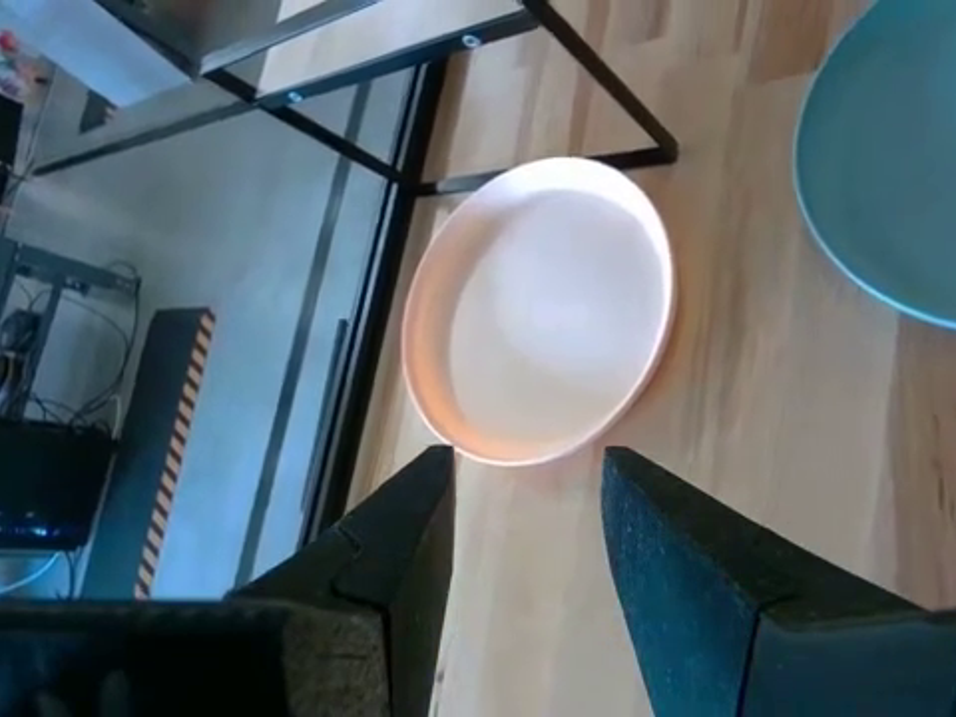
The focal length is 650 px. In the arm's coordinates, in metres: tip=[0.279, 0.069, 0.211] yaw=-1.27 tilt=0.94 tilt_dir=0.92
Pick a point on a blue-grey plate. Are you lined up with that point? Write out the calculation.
Blue-grey plate: at (955, 162)
Spot straight below the gripper: (830, 557)
Error right in the image ≈ 0.080 m
Error up in the image ≈ 0.160 m
Image right, in the arm's axes = (cos(yaw), sin(yaw)) = (cos(-1.27), sin(-1.27)) = (0.296, -0.955)
Image up, in the arm's axes = (-sin(yaw), cos(yaw)) = (0.955, 0.296)
Move = error right * image right + error up * image up = 0.080 * (0.296, -0.955) + 0.160 * (0.955, 0.296) = (0.176, -0.029) m
New position = tip + move = (0.279, 0.069) + (0.176, -0.029) = (0.455, 0.040) m
Distance to move = sqrt(0.176^2 + (-0.029)^2) = 0.178 m
Lined up (within 0.02 m)? 0.178 >= 0.02, so no
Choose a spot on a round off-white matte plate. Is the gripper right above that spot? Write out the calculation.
Round off-white matte plate: at (538, 311)
Spot straight below the gripper: (830, 557)
Error right in the image ≈ -0.135 m
Error up in the image ≈ 0.152 m
Image right, in the arm's axes = (cos(yaw), sin(yaw)) = (cos(-1.27), sin(-1.27)) = (0.296, -0.955)
Image up, in the arm's axes = (-sin(yaw), cos(yaw)) = (0.955, 0.296)
Move = error right * image right + error up * image up = -0.135 * (0.296, -0.955) + 0.152 * (0.955, 0.296) = (0.105, 0.174) m
New position = tip + move = (0.279, 0.069) + (0.105, 0.174) = (0.384, 0.243) m
Distance to move = sqrt(0.105^2 + 0.174^2) = 0.203 m
Lined up (within 0.02 m)? 0.203 >= 0.02, so no
